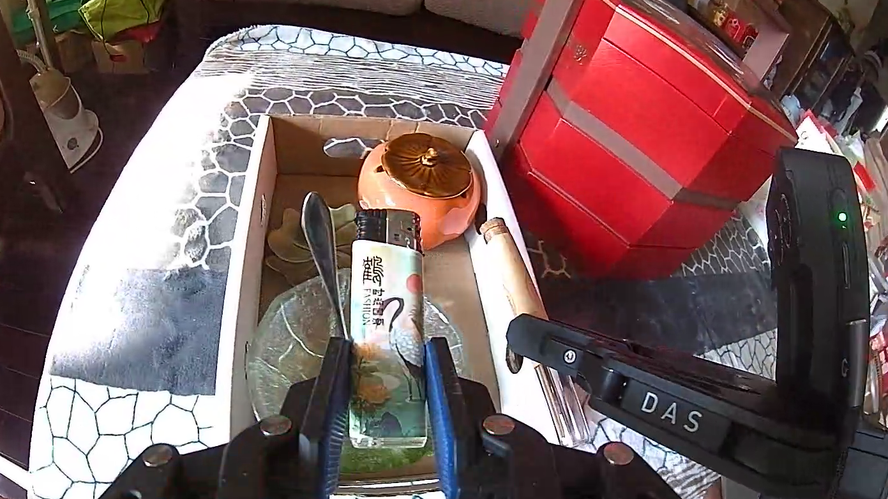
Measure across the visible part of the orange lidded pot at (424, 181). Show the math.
True span ≈ 8.8 cm
Opposite edges: (372, 150), (472, 221)
Apparent span = √((472 − 372)² + (221 − 150)²) = 123 px
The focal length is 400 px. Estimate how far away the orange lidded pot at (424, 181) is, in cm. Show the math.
Distance from the camera = focal length × true span / apparent span = 400 × 8.8 / 123 = 28.6 cm
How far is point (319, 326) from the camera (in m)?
0.176
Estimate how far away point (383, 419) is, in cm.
11.2
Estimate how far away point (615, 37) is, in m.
0.196
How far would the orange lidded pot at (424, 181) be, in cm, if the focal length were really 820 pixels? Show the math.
Distance from the camera = focal length × true span / apparent span = 820 × 8.8 / 123 = 58.7 cm
